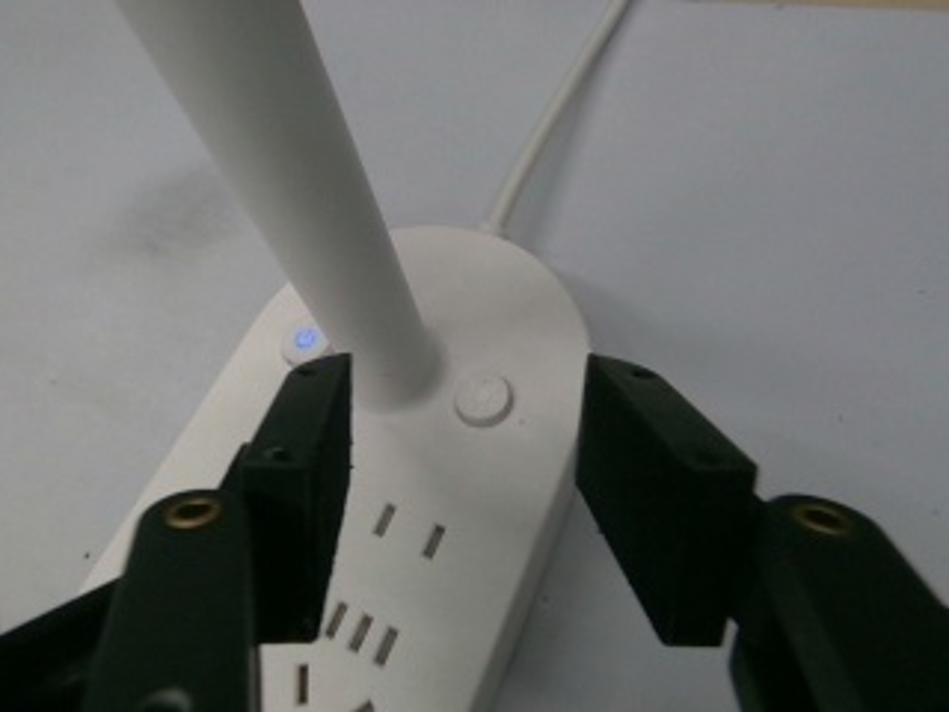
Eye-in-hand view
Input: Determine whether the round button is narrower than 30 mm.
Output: Yes.
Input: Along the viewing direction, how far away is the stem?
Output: 100 mm.
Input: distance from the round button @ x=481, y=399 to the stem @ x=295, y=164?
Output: 78 mm.
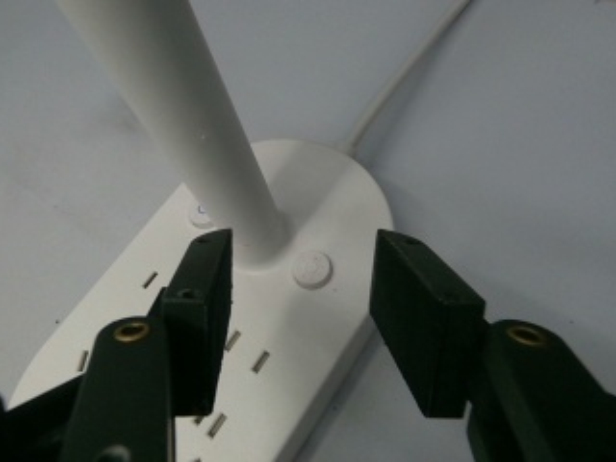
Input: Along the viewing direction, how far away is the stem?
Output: 94 mm.
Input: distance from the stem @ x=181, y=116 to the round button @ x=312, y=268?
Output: 76 mm.
